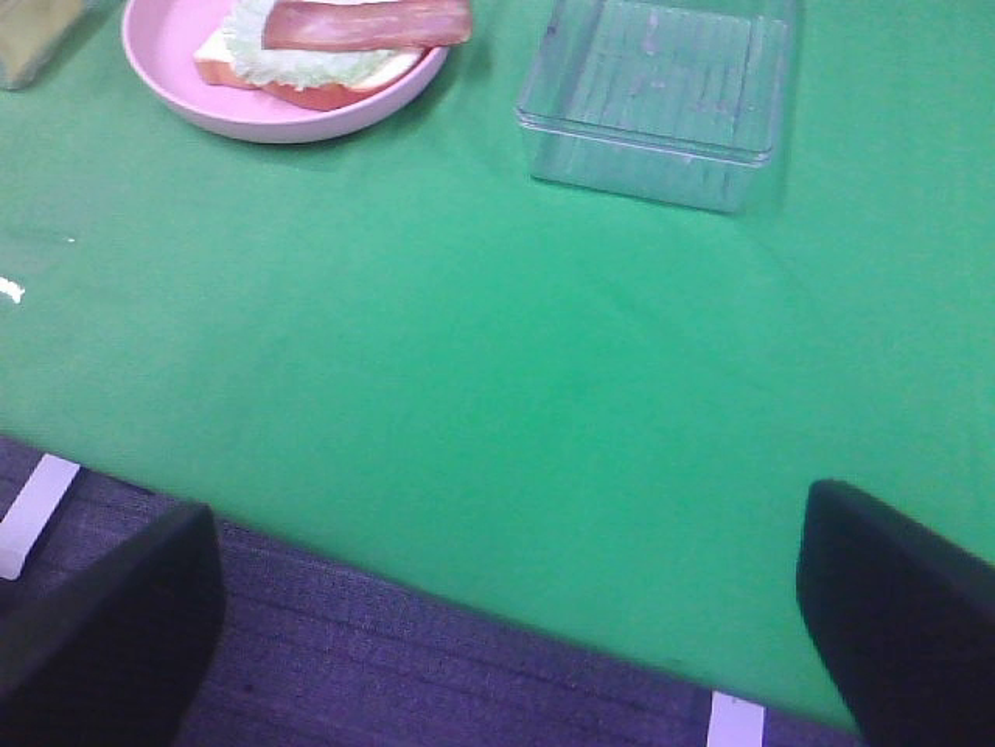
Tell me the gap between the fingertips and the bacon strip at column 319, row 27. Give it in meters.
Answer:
0.402 m
